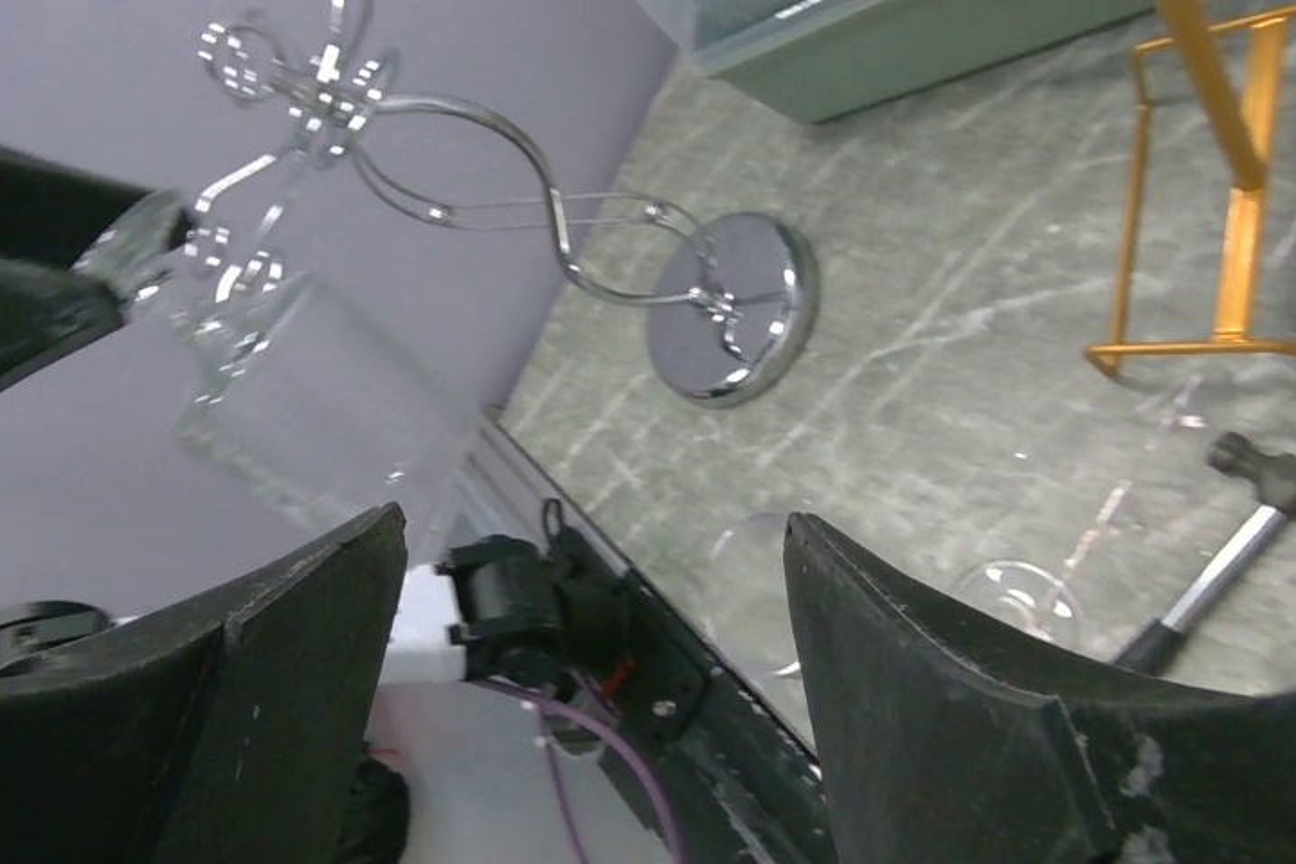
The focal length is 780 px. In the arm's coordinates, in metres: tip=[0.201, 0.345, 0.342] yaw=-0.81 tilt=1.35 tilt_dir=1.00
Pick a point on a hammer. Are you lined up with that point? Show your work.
Hammer: at (1293, 486)
Spot straight below the gripper: (1132, 645)
Gap right in the picture ~ 0.075 m
Gap up in the picture ~ 0.056 m
Picture right, in the arm's axes = (cos(yaw), sin(yaw)) = (cos(-0.81), sin(-0.81)) = (0.689, -0.724)
Picture up, in the arm's axes = (-sin(yaw), cos(yaw)) = (0.724, 0.689)
Move = gap right * picture right + gap up * picture up = 0.075 * (0.689, -0.724) + 0.056 * (0.724, 0.689) = (0.092, -0.016) m
Goal = tip + move = (0.201, 0.345) + (0.092, -0.016) = (0.293, 0.329) m
Distance to move = sqrt(0.092**2 + (-0.016)**2) = 0.093 m
Lined up (within 0.02 m)? 0.093 >= 0.02, so no
